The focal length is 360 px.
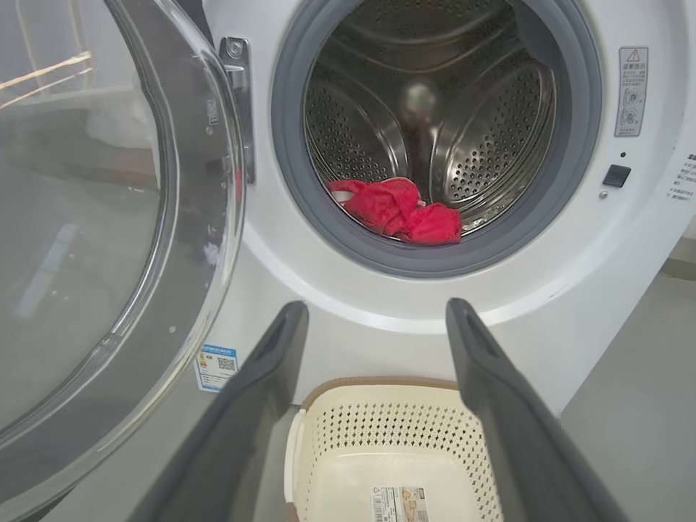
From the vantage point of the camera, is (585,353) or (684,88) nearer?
(684,88)

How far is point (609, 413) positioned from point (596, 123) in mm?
572

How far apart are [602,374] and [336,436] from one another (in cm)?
56.9

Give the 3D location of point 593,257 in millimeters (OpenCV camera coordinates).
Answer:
(274, -4, 369)

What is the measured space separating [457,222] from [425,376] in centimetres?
22.1

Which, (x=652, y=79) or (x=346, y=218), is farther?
(x=346, y=218)

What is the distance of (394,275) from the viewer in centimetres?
43.4

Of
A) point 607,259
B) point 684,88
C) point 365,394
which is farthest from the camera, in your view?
point 365,394

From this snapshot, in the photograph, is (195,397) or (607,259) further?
(195,397)

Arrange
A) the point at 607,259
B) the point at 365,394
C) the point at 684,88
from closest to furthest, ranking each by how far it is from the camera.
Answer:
the point at 684,88 → the point at 607,259 → the point at 365,394

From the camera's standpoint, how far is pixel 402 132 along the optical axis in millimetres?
628

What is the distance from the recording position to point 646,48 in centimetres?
27.0

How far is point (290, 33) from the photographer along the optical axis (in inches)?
12.19

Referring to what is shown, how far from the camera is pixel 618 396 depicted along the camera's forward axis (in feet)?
2.109

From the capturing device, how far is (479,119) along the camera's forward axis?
1.847 ft

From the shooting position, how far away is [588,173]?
1.103 ft

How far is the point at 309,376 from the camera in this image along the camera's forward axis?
52.3 centimetres

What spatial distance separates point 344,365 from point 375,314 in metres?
0.097

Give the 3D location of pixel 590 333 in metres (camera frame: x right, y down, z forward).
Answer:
(0.303, 0.091, 0.415)

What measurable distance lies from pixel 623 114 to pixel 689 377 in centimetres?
74.4

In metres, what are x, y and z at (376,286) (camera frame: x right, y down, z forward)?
(0.037, 0.033, 0.444)

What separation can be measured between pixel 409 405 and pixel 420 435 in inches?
2.43

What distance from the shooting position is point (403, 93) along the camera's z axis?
1.930ft
